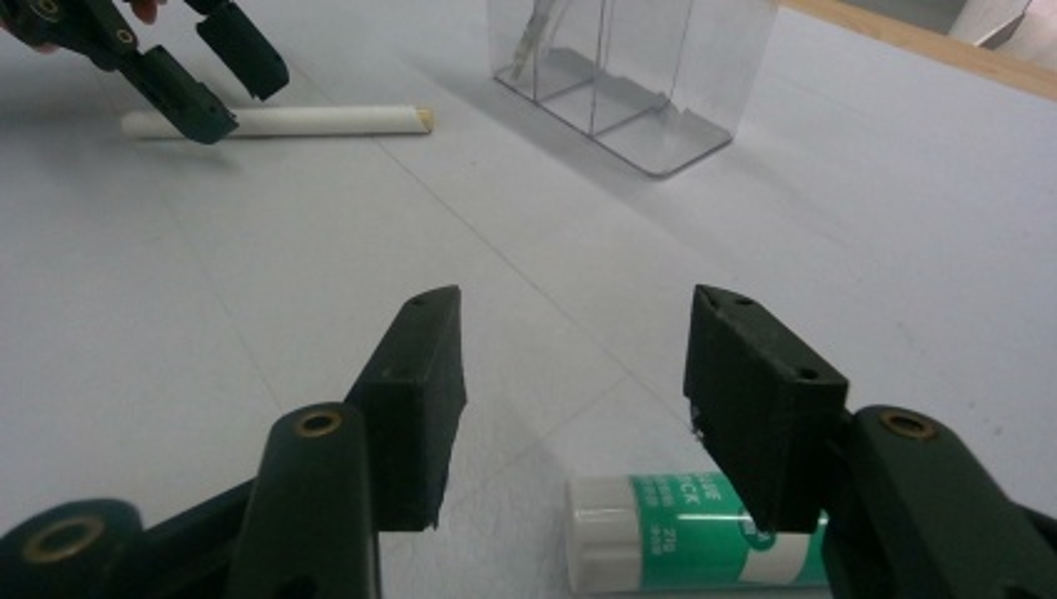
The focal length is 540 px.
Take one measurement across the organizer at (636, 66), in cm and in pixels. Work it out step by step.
Physical size ≈ 12.2 cm
Opposite edges: (507, 88), (751, 88)
Size in the image = 751 - 507 = 244 px
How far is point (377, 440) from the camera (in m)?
0.073
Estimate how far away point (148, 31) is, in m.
0.341
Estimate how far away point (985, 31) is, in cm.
155.2
